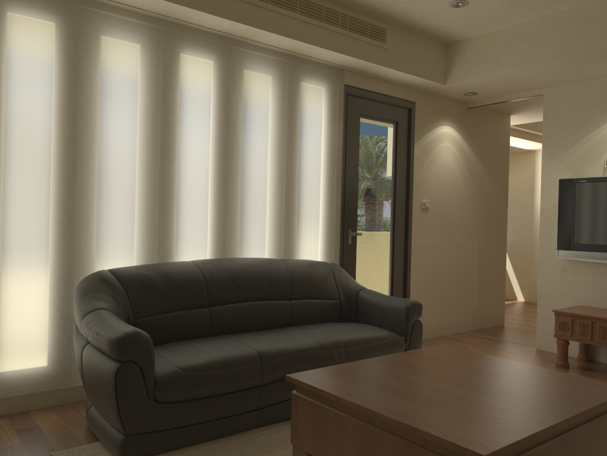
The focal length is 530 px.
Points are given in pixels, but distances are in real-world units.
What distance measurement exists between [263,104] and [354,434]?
283 cm

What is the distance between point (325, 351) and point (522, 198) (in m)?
6.68

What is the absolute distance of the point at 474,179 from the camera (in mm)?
6088

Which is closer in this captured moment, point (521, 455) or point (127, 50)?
point (521, 455)

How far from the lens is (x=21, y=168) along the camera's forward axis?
10.3 feet

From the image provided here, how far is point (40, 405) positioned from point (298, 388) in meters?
1.84

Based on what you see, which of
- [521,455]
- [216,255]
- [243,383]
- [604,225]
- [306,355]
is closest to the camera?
[521,455]

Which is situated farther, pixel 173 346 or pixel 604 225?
pixel 604 225

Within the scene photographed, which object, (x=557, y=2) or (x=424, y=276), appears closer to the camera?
(x=557, y=2)

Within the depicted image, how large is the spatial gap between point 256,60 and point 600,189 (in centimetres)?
323

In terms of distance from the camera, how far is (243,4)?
376 cm

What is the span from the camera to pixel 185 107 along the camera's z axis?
12.5ft

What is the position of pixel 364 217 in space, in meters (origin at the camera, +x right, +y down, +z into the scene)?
(0.59, -0.11, 5.07)

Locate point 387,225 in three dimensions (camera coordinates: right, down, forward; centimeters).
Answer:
(84, -2, 527)

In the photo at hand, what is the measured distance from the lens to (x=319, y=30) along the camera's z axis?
4.20 meters

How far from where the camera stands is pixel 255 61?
416 cm

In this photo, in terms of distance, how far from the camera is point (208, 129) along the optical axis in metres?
3.92

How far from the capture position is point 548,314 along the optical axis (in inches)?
204

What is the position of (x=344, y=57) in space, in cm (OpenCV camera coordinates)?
(34, -144, 445)

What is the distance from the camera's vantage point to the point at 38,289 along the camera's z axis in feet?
10.6

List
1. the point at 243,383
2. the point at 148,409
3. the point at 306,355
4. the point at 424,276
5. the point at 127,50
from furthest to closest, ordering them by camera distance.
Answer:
the point at 424,276, the point at 127,50, the point at 306,355, the point at 243,383, the point at 148,409

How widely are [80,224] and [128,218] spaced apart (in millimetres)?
313

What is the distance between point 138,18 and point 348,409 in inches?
114
